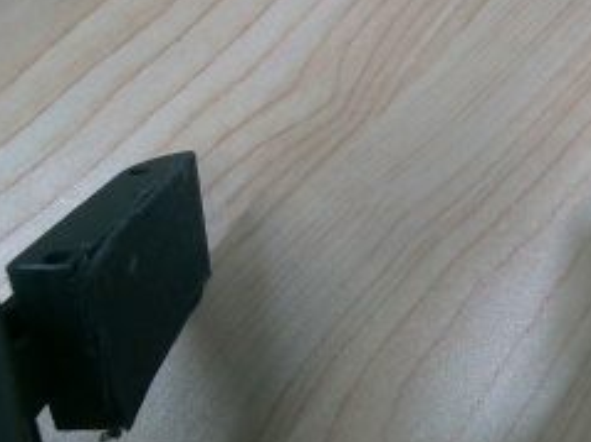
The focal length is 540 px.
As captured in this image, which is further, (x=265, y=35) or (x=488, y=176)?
(x=265, y=35)

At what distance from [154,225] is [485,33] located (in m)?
0.09

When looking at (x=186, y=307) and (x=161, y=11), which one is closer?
(x=186, y=307)

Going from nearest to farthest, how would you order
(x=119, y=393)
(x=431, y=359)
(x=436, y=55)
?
(x=119, y=393), (x=431, y=359), (x=436, y=55)

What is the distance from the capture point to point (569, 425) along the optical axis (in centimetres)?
8.6

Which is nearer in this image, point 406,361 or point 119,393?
point 119,393

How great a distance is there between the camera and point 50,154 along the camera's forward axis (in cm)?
12.1

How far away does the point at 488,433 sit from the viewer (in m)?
0.09

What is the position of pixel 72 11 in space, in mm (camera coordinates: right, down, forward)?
(-52, -50, 135)

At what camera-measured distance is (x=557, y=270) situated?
0.10 m

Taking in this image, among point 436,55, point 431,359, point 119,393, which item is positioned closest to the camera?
point 119,393

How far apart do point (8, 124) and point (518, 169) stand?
4.28 inches

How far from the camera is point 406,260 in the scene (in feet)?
0.33

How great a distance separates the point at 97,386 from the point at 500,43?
104mm

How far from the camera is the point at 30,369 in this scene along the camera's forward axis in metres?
0.07

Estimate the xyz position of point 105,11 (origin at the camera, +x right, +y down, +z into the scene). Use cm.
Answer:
(-4.5, -5.0, 13.4)

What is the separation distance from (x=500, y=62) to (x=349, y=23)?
0.04 m

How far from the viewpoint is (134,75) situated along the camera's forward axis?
0.413 ft

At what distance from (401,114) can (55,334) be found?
76 mm

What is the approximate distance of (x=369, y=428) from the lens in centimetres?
9.2

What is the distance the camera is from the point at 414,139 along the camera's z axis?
111 millimetres

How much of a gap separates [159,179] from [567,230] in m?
0.07

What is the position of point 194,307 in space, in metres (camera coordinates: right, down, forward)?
(-0.017, 0.015, 0.099)
